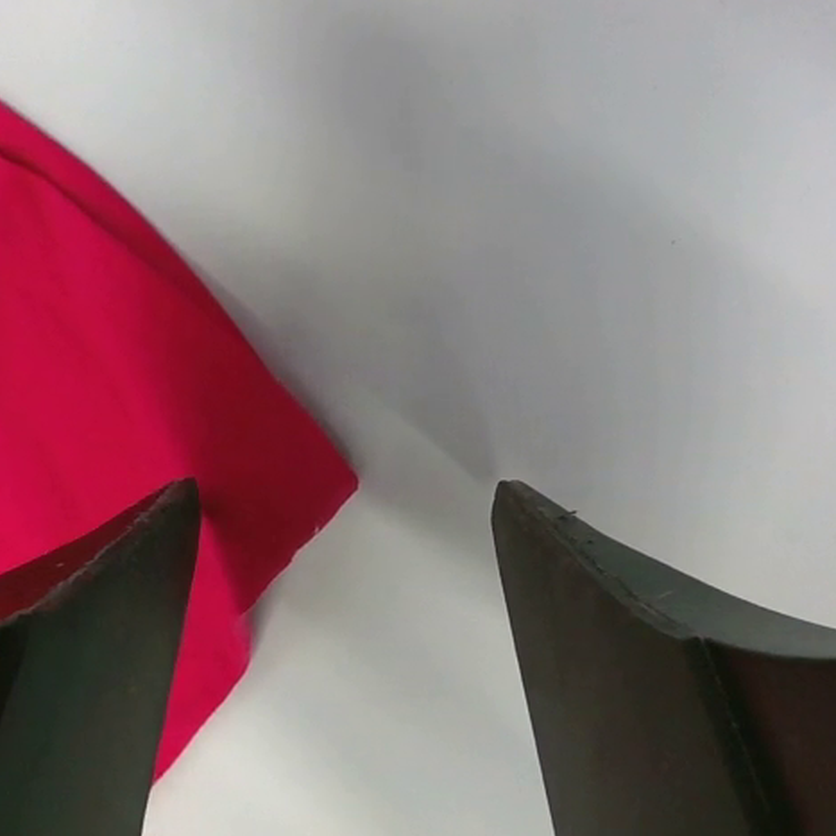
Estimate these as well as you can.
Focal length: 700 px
What distance is the red cloth at (2, 360) from the robot's fingertips? Reply in plain English.
I'd put it at 4.4 inches.

